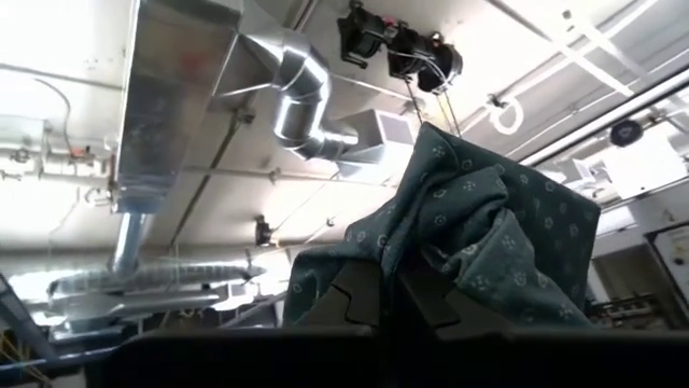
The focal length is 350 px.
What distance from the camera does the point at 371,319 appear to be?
61 millimetres

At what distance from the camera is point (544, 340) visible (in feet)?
0.114

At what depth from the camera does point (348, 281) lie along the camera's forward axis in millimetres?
76

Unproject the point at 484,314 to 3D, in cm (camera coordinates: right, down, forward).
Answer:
(2.5, 2.1, 6.2)

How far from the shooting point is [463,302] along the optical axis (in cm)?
6.7

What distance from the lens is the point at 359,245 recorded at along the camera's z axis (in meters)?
0.090

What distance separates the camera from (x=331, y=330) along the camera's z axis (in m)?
0.036

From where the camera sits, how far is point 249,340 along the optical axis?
0.035 metres

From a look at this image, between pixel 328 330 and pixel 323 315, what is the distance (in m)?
0.027

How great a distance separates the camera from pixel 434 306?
65 mm

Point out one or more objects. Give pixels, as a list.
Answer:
- teal garment (431, 232)

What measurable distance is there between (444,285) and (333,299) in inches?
0.96

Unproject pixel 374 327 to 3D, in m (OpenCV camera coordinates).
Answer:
(0.004, 0.022, 0.057)

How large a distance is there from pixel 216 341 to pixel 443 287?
5.1 centimetres
